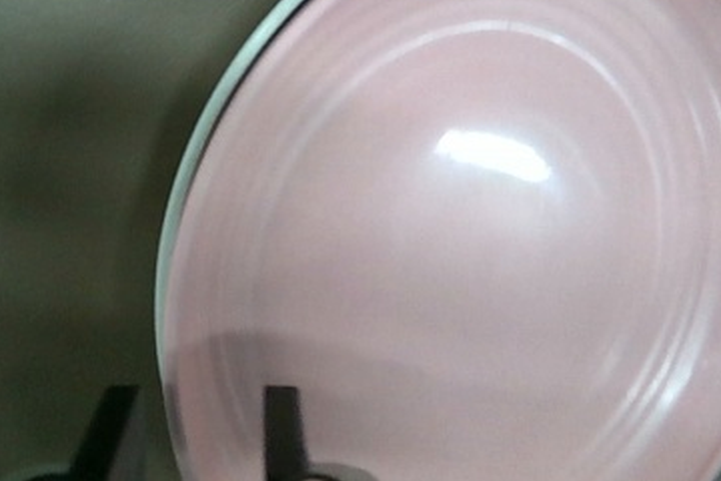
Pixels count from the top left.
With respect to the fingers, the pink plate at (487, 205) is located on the right.
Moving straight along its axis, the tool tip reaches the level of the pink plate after 5.2 centimeters.
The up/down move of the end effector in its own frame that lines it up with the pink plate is 4.0 centimeters up.
